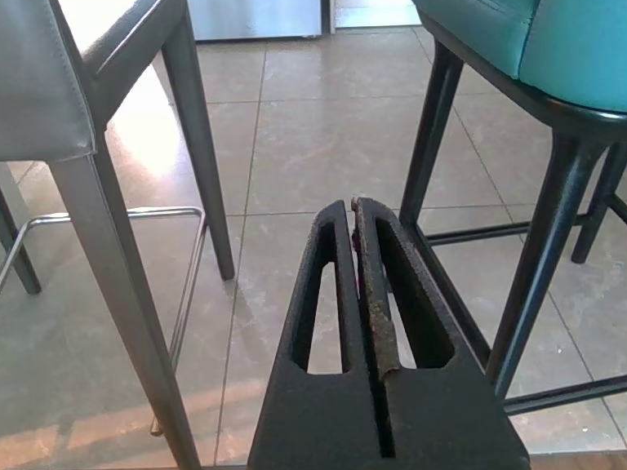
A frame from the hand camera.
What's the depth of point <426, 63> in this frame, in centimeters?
188.8 cm
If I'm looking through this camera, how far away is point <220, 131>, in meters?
1.554 m
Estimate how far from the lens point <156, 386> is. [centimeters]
59.8 cm
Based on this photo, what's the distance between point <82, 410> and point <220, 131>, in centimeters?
92.8 cm
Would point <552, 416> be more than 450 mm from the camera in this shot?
yes
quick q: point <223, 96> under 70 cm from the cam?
no
